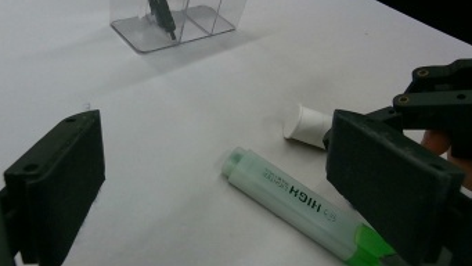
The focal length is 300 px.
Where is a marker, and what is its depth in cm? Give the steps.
Location: (321, 220)
Opposite edges: (295, 227), (317, 196)
Apparent span = √((317 − 295)² + (227 − 196)²) = 38 px
True span ≈ 2.1 cm
Depth = focal length × true span ÷ apparent span = 300 × 2.1 ÷ 38 = 16.6 cm
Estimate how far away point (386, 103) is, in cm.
28.8
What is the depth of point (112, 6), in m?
0.271
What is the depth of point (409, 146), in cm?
7.2
